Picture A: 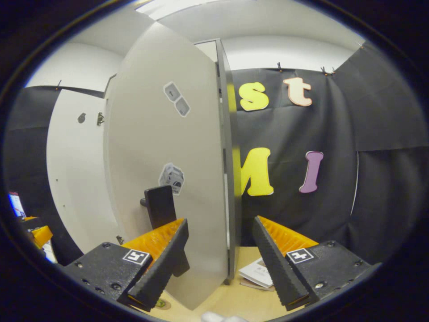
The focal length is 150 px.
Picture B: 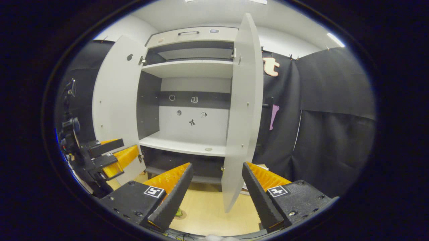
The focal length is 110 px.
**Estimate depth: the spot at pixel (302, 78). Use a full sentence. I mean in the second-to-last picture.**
The distance from the camera to the spot at pixel (302, 78) is 699 millimetres.

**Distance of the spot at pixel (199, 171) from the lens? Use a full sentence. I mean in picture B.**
The spot at pixel (199, 171) appears at a camera distance of 613 millimetres.

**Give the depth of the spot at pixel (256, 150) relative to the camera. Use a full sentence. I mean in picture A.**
In camera coordinates, the spot at pixel (256, 150) has a depth of 819 millimetres.

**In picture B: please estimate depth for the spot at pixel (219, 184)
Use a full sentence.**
The depth of the spot at pixel (219, 184) is 575 millimetres.

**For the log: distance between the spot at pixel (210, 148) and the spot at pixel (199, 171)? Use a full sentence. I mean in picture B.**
A string stretched from the spot at pixel (210, 148) to the spot at pixel (199, 171) would measure 235 millimetres.

